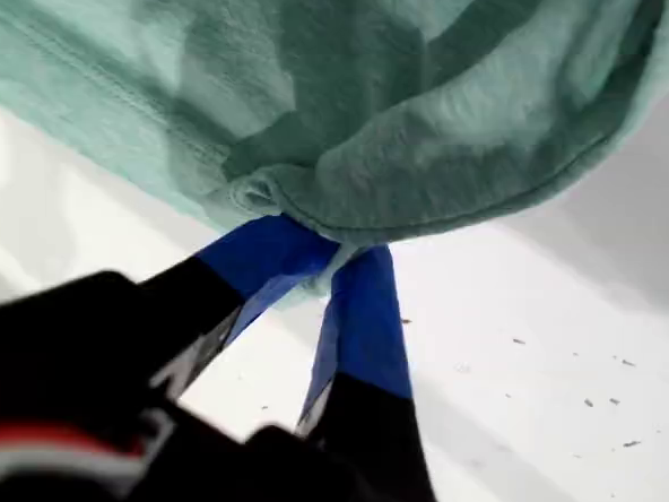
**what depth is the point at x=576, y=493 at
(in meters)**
0.235 meters

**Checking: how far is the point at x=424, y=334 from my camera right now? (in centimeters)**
21.0 centimeters

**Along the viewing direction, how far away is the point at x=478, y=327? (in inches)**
7.8 inches

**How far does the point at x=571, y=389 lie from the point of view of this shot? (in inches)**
7.8 inches

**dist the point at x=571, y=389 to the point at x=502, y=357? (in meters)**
0.026 meters

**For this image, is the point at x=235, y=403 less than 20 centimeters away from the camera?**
no

